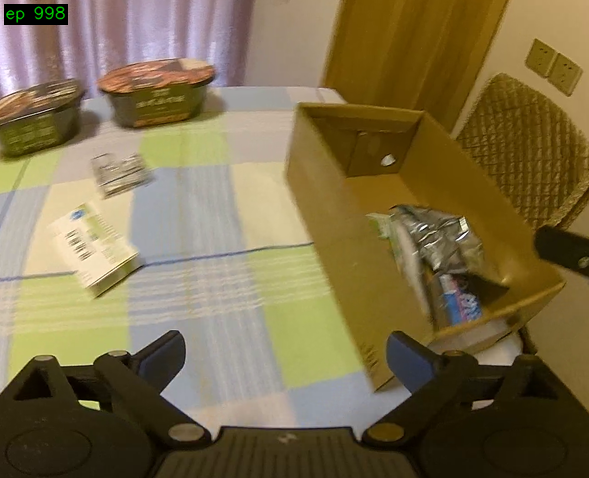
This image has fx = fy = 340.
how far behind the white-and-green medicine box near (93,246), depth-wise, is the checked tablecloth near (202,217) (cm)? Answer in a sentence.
From the camera, the checked tablecloth near (202,217) is more distant than the white-and-green medicine box near (93,246) by 9.2 cm.
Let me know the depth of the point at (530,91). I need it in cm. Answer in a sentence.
The range from the camera to the point at (530,91) is 65.7 cm.
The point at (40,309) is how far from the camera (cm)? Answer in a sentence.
From where the picture was taken, the point at (40,309) is about 29.9 cm away.
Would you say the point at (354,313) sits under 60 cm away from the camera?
yes
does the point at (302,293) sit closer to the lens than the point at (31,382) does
no
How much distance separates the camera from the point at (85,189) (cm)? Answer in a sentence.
From the lens, the point at (85,189) is about 42.5 cm away.
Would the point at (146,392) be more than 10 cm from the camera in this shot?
no
